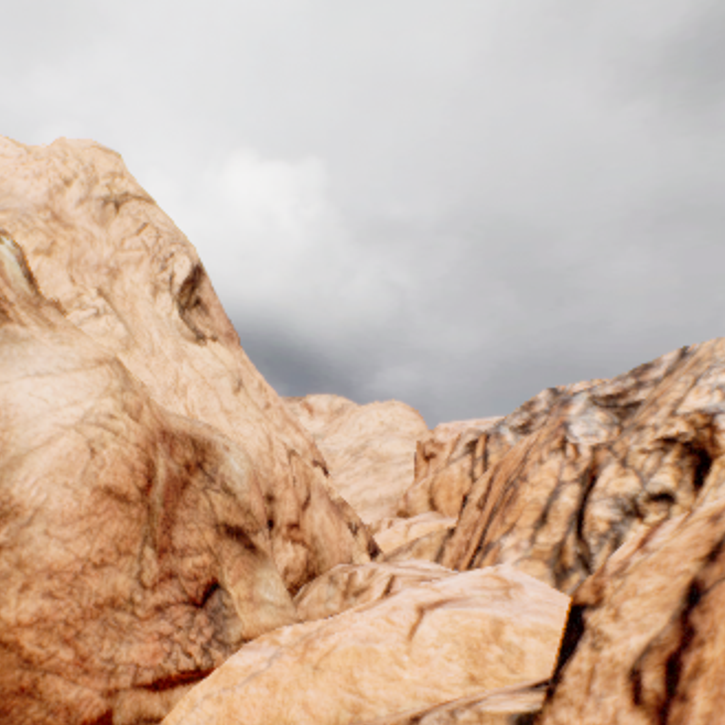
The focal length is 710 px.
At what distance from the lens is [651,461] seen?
2380 cm

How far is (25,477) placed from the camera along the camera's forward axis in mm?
11170

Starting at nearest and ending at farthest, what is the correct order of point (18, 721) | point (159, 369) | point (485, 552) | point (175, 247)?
point (18, 721), point (159, 369), point (175, 247), point (485, 552)

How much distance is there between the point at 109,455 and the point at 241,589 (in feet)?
14.2

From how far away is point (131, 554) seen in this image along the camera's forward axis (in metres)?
11.9

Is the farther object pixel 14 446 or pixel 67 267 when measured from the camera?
pixel 67 267

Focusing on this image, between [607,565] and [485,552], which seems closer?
[607,565]

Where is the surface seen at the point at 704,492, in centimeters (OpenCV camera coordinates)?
(1040, 418, 2222)

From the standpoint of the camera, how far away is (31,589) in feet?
35.1

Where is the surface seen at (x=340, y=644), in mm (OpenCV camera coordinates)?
(-411, 5215, 12282)

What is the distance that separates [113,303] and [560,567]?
16733 millimetres

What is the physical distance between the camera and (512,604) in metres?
12.5

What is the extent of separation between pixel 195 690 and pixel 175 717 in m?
0.59

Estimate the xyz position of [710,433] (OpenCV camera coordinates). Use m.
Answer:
(10.95, 2.46, 23.31)

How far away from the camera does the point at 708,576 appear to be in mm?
6385

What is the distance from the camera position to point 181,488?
1450 cm

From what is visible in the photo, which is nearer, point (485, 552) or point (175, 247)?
point (175, 247)

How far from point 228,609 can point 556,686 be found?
8.15 meters

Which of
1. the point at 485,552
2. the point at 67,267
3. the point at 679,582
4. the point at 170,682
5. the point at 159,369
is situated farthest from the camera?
the point at 485,552

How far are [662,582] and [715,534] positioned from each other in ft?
2.20

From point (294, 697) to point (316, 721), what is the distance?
2.35ft

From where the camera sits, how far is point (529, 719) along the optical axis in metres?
7.09

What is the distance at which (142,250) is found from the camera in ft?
70.3
